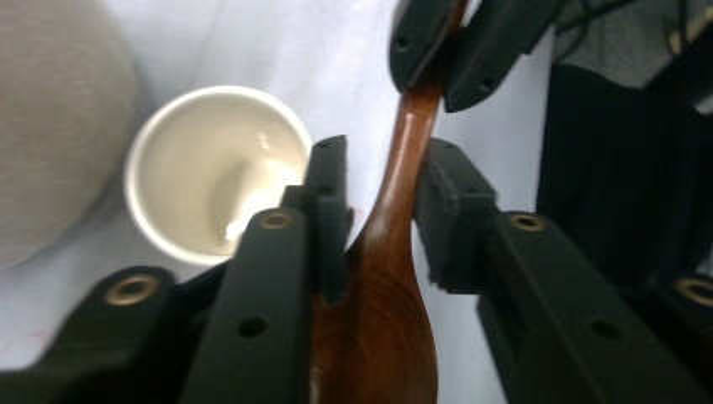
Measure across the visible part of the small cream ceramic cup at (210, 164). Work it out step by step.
True span ≈ 6.3 cm
Opposite edges: (144, 235), (275, 97)
Apparent span = sqrt((275 - 144)^2 + (235 - 97)^2) = 190 px
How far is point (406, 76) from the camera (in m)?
0.092
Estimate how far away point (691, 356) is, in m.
0.052
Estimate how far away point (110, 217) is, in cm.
18.4
